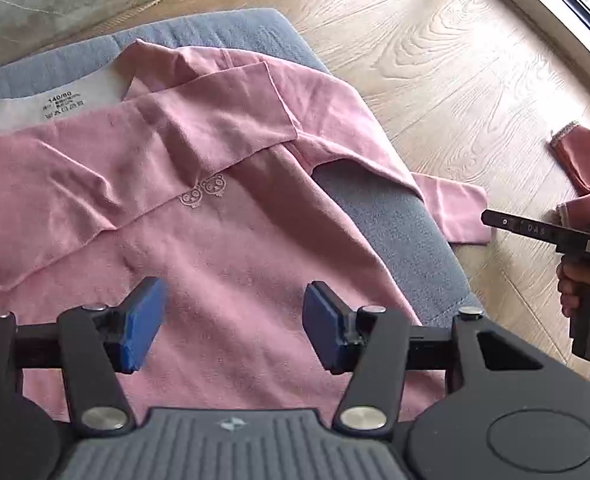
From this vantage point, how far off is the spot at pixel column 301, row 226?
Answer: about 34.9 cm
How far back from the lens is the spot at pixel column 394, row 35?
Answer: about 66.9 cm
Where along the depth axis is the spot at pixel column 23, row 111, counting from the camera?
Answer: about 31.9 cm
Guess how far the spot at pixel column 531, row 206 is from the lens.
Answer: about 60.6 cm
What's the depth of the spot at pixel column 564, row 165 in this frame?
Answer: about 66.5 cm
